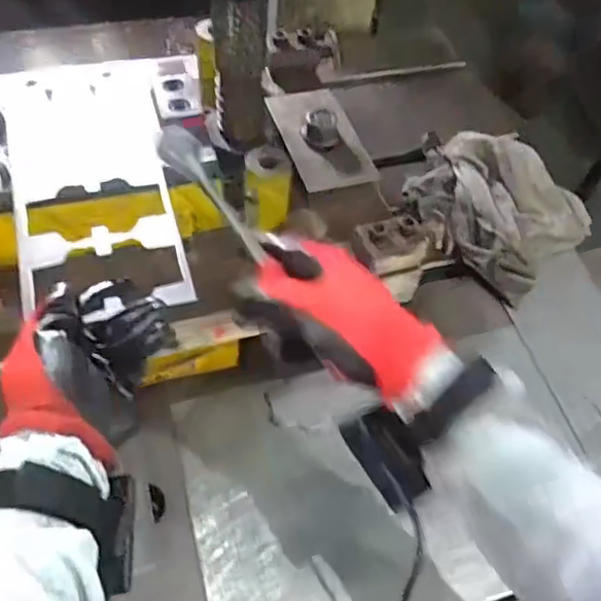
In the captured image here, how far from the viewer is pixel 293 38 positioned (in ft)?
2.457

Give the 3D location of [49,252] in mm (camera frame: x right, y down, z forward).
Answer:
(-190, -36, 470)

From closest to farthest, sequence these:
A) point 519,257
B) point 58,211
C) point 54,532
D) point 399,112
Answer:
1. point 54,532
2. point 58,211
3. point 519,257
4. point 399,112

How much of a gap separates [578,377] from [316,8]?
0.673 meters

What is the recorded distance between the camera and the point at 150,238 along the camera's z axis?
0.482m

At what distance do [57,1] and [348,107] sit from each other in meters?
1.247

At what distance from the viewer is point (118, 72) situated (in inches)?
24.04

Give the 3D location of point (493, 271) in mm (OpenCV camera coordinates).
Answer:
(230, -35, 741)

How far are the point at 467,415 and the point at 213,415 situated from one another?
12.62 inches

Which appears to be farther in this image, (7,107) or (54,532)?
(7,107)

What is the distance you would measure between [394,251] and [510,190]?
1.019 feet

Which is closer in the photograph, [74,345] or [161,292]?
[74,345]

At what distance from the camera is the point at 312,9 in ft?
3.208

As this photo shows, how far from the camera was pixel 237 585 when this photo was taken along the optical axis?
545 millimetres

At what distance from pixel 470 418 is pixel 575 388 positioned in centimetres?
40.0

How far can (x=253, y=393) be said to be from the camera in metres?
0.627

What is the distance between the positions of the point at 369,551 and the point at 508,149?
0.527 m

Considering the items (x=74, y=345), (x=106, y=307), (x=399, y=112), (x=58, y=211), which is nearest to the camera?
(x=74, y=345)

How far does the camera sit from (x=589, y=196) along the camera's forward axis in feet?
8.829

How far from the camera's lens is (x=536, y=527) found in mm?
345

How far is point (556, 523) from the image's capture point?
0.344 m

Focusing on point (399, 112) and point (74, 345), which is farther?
point (399, 112)

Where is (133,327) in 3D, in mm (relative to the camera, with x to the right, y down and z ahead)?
(-116, 19, 431)
